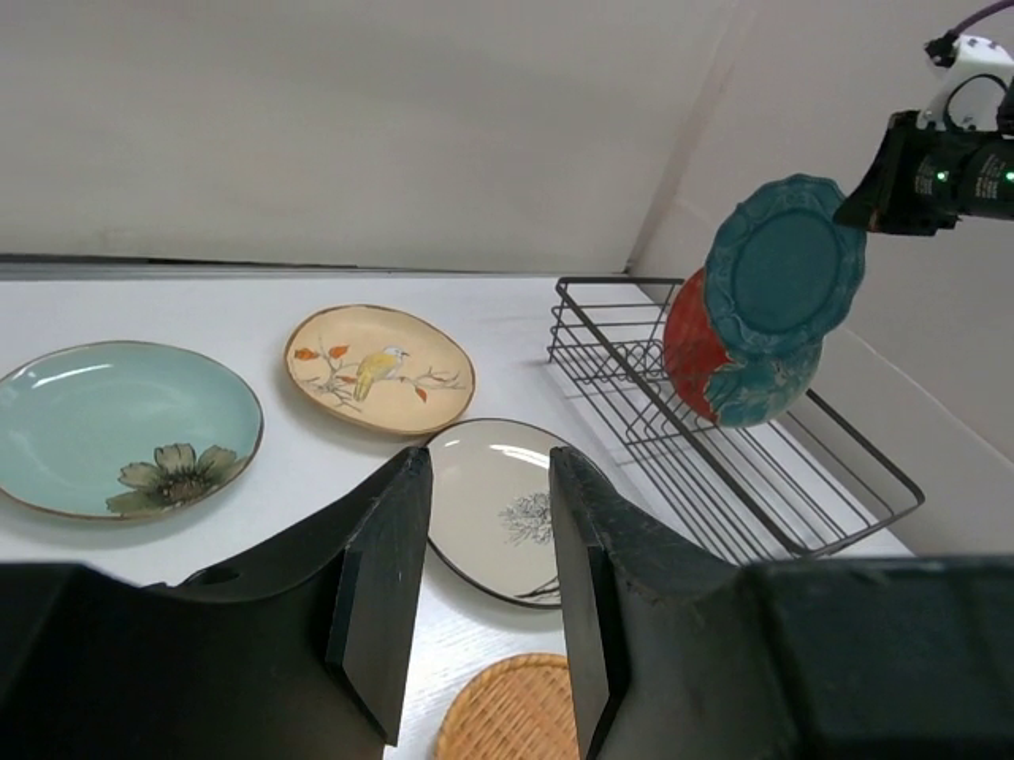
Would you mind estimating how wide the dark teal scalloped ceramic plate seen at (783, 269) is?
17.1 centimeters

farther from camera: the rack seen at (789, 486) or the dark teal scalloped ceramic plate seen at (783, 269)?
the rack

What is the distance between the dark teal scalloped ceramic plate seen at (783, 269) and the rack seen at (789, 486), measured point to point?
28.1 centimeters

